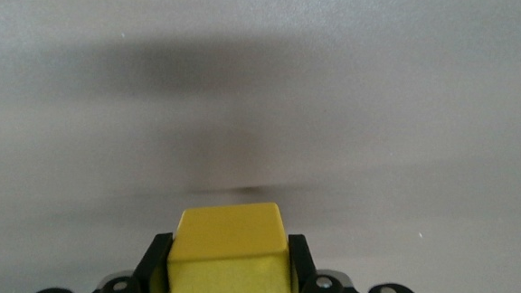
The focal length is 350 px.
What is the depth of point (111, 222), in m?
0.215
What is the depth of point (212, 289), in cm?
12.9
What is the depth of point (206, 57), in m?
0.188
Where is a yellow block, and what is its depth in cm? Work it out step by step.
Location: (228, 261)
Endpoints: (169, 278), (289, 269)
Span in pixels = √((289 − 169)² + (278 − 269)²) = 120 px
Actual span ≈ 4.5 cm
Depth = focal length × actual span ÷ span in pixels = 350 × 4.5 ÷ 120 = 13.1 cm
